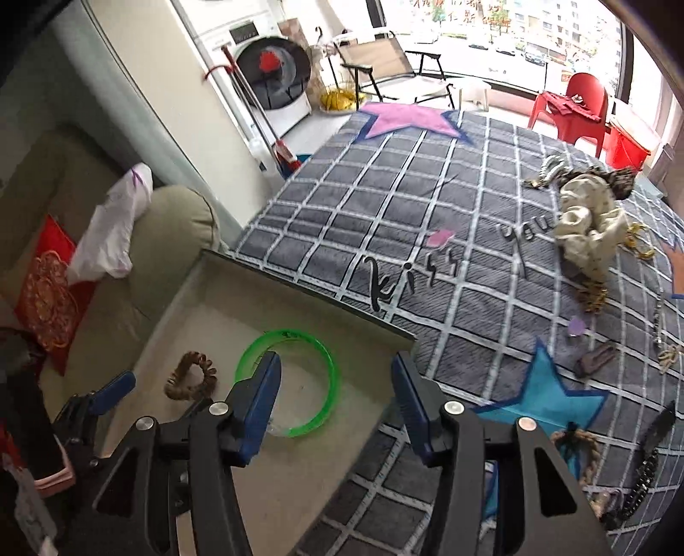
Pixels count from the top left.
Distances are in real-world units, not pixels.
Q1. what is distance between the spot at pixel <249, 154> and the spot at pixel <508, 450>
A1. 123.0 centimeters

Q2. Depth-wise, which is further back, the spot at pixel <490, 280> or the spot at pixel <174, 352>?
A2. the spot at pixel <174, 352>

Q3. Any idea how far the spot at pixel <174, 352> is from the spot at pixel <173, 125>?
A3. 83.0 centimeters

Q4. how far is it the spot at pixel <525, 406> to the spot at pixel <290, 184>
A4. 31.8 centimeters

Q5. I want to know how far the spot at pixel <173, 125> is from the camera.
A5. 62.4 centimeters

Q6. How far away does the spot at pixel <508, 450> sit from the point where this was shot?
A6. 5.9 centimeters

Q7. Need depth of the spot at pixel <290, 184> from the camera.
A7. 29.4 centimeters

